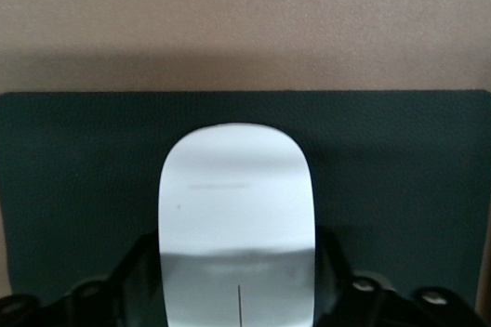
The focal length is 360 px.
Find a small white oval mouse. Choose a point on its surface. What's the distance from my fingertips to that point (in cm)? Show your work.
Where the fingertips would meet: at (239, 246), depth ≈ 16.4 cm
Small white oval mouse: at (237, 218), depth ≈ 13.4 cm
Forward = object depth − fingertip depth = 13.4 − 16.4 = -3.0 cm
Right of the fingertips ≈ 0.1 cm
Down from the fingertips ≈ -2.2 cm
Distance = √(forward² + right² + down²) = √((-3.0)² + 0.1² + (-2.2)²) = 3.7 cm
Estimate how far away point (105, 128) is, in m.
0.14
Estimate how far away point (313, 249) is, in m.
0.14
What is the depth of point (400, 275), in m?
0.16
